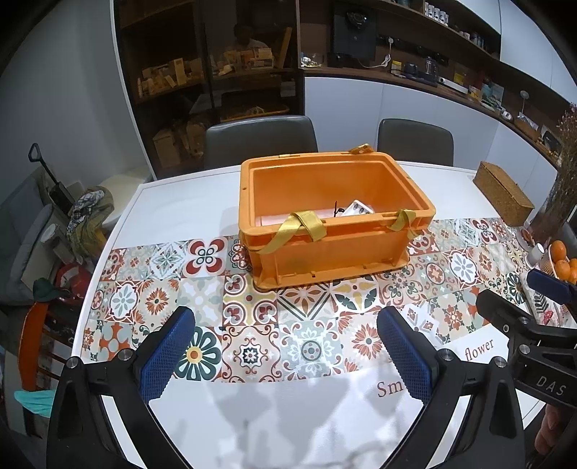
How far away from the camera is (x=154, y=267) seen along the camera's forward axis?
16.41 inches

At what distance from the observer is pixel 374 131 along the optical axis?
3.236 ft

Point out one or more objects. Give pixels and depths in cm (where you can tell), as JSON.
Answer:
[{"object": "white blister-like pack", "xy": [357, 208]}, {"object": "orange plastic crate", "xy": [335, 248], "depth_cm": 32.6}]

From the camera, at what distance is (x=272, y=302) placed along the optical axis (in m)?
0.364

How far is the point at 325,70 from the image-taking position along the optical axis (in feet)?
2.467

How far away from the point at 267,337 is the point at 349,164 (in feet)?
1.141

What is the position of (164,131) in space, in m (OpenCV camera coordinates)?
(-0.702, -0.659, 1.022)

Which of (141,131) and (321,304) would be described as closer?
(321,304)

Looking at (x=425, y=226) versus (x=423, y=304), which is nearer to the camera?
(x=425, y=226)

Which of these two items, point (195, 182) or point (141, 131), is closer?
point (195, 182)

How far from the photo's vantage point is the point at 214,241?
45.7cm

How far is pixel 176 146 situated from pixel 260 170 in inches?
38.74

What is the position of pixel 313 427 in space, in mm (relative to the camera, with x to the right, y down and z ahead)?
(38, 253, 230)

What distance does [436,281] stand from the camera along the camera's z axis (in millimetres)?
367

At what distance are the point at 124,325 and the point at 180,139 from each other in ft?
3.596

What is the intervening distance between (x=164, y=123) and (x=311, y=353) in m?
1.417

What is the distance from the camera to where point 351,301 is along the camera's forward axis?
35.7 centimetres

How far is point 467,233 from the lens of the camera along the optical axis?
1.459ft
